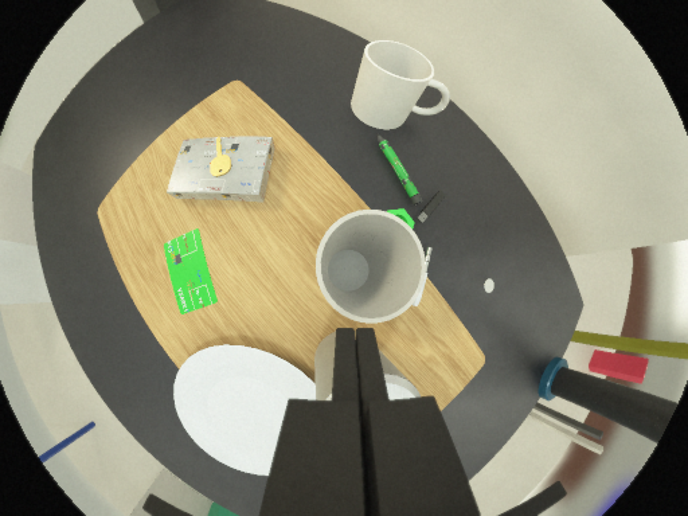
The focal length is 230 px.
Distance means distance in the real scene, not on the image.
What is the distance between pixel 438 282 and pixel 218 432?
33.2 cm

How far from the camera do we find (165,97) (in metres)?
0.221

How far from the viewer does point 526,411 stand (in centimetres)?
26.2

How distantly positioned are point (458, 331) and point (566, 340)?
33.3 cm

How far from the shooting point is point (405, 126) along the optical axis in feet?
0.867

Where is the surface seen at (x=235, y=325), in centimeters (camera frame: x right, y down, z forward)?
(-11.5, 7.2, 21.5)

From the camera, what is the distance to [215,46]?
239 millimetres

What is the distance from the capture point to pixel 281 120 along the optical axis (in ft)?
0.788

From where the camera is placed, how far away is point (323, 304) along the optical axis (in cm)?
23.0

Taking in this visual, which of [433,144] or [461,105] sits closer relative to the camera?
[433,144]

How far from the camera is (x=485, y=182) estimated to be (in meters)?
0.276

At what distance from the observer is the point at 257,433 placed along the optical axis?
0.201m

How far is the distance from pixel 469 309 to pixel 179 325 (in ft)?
1.160

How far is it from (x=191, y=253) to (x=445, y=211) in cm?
30.5

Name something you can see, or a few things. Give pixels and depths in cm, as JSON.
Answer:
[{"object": "mug", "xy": [390, 92], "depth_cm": 19.0}, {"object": "box", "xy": [230, 184], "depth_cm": 20.2}, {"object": "card", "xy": [190, 272], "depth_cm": 21.1}, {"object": "marker", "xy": [399, 171], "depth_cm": 24.5}, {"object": "key", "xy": [219, 161], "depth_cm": 19.9}, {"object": "plate", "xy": [238, 403], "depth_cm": 20.3}]

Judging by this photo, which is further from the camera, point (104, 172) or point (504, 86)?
point (504, 86)

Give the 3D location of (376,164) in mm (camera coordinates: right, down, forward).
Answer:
(39, -111, 253)

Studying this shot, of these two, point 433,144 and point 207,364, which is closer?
point 207,364
